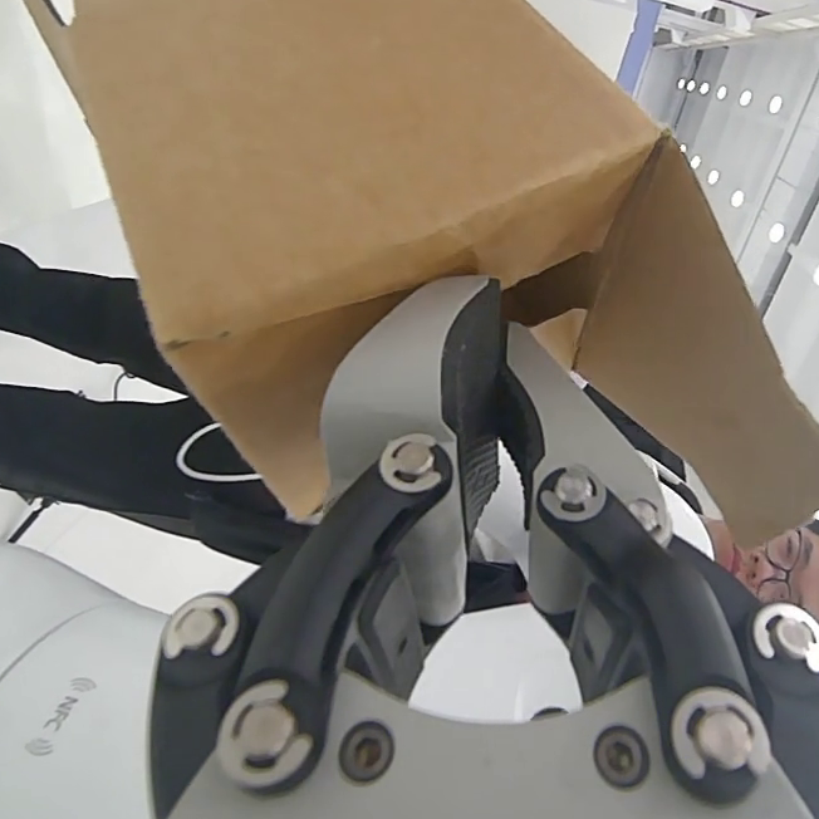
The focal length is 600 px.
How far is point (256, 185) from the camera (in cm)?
11.5
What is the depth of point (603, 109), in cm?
12.8
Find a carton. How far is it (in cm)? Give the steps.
Pixel: (310, 141)
Edge pixels: (185, 378), (657, 124)
Apparent span = sqrt((657 - 185)^2 + (378 - 124)^2) = 536 px
Actual span ≈ 10.5 cm
Depth = focal length * actual span / apparent span = 600 * 10.5 / 536 = 11.8 cm
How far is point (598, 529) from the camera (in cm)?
8.1
